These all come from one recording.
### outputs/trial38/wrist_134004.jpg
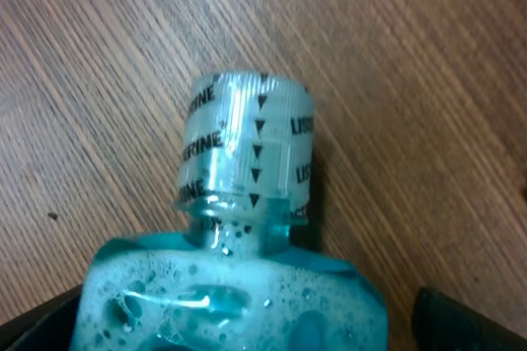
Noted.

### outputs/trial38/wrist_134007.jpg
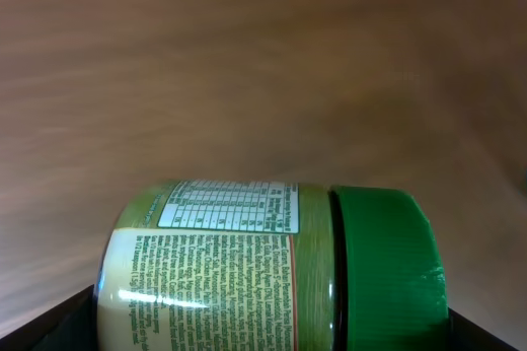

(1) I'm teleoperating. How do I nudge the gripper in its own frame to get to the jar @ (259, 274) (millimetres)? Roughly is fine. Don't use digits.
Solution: right one millimetre, up twenty-three millimetres, back fifteen millimetres
